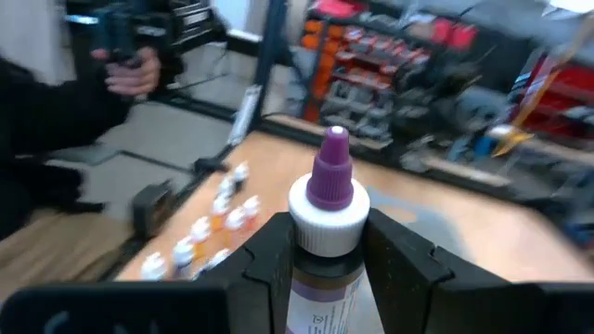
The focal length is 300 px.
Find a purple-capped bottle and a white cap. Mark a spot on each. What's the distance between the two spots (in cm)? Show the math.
Purple-capped bottle: at (329, 199), depth ≈ 9.3 cm
White cap: at (153, 269), depth ≈ 27.2 cm
Offset in the image plane ≈ 16.4 cm
Depth offset = 27.2 − 9.3 = 17.9 cm
Total distance = √(offset in the image plane² + depth offset²) = √(16.4² + 17.9²) = 24.3 cm
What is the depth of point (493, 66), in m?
4.160
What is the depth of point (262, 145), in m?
0.678
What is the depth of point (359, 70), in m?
2.284
